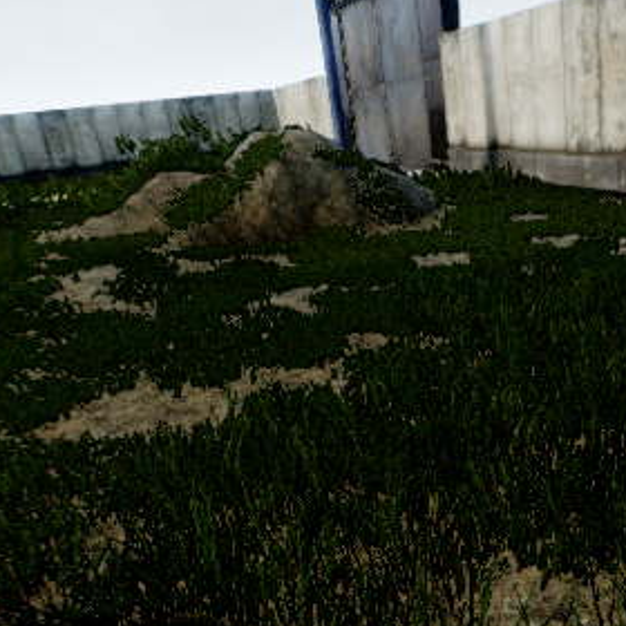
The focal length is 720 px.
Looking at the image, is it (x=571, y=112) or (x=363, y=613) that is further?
(x=571, y=112)

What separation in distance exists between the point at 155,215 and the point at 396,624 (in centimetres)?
1121

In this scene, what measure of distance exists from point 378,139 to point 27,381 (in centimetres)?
2174

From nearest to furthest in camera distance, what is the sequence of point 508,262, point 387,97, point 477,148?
point 508,262
point 477,148
point 387,97

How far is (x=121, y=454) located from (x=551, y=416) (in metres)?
3.01

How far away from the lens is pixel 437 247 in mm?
10857

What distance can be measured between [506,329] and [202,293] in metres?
3.91

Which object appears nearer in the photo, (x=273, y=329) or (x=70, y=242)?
(x=273, y=329)

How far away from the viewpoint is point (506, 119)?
56.2 feet

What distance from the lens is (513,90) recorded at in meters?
16.6

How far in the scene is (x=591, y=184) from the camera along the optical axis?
1417cm

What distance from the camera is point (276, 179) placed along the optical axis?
44.3 ft

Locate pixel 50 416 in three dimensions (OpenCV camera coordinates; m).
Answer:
(-2.06, 0.86, 6.22)

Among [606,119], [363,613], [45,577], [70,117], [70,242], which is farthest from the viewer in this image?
[70,117]

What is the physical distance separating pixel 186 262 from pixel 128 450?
20.4ft

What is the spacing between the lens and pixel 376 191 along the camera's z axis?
45.6 feet

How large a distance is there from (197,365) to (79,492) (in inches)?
80.8

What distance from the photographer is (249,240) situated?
1303 cm

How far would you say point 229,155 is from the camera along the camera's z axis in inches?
574

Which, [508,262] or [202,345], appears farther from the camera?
[508,262]

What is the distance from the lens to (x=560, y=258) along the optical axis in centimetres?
891

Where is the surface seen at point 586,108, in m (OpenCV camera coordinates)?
(5.52, -4.10, 13.93)

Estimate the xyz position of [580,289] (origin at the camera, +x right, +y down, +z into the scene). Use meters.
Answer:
(2.69, -0.24, 6.88)
